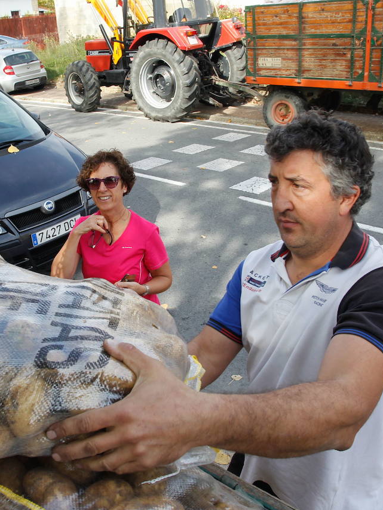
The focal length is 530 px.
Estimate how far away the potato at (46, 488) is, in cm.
126.5
